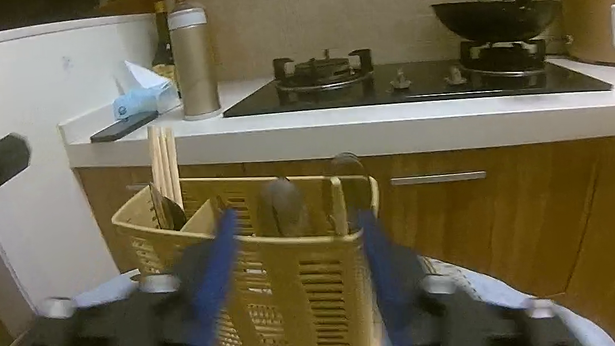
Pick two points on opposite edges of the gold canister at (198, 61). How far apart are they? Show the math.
True size ≈ 7.1 cm
Opposite edges: (175, 65), (213, 59)
Apparent size = sqrt((213 - 175)^2 + (65 - 59)^2) = 38 px
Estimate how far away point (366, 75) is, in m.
0.754
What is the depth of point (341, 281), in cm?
19.3
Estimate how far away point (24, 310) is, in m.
0.466
